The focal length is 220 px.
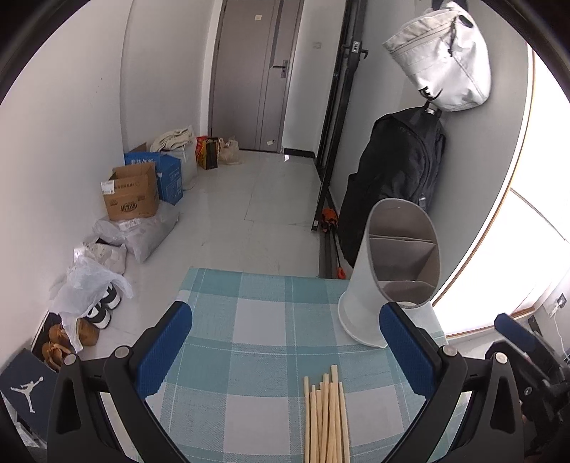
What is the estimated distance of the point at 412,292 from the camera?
0.734ft

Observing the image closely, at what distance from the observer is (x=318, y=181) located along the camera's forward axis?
1.771 m

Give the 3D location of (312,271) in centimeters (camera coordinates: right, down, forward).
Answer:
(12.1, 12.5, 94.8)

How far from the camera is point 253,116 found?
2.058 m

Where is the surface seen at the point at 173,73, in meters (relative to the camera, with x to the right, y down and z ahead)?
(-0.847, -1.297, 1.131)

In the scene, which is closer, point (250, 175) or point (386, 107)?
point (386, 107)

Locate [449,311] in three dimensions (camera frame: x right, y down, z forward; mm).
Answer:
(464, 193, 467)

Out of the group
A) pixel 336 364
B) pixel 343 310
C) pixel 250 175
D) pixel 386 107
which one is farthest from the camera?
pixel 250 175

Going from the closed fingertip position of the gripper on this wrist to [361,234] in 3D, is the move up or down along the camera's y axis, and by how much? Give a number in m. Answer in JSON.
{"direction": "up", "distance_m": 0.057}

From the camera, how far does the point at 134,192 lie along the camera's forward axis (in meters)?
0.798

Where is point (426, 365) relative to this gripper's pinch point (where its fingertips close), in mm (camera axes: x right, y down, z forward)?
(52, 10, -72)

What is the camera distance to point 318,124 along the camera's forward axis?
206.1cm

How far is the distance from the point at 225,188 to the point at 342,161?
0.802 meters

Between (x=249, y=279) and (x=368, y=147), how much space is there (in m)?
0.461

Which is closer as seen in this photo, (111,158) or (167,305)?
(167,305)

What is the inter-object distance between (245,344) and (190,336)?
72 mm

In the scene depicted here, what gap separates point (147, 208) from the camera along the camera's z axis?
869 mm

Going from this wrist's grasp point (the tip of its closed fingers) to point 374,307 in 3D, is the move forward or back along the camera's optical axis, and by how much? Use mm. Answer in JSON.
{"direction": "forward", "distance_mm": 92}

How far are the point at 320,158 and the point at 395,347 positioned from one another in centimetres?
220.9

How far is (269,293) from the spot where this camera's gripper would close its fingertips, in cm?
20.0

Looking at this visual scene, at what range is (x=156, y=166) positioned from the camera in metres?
0.960

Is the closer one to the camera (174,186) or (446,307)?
(446,307)

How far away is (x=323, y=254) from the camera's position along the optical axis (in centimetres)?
103.0

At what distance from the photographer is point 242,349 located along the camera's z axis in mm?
246

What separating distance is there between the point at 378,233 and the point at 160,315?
0.746 metres

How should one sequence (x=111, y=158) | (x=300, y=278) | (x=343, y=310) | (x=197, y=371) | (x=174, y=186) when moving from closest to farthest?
1. (x=197, y=371)
2. (x=343, y=310)
3. (x=300, y=278)
4. (x=111, y=158)
5. (x=174, y=186)

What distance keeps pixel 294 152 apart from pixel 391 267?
2.288m
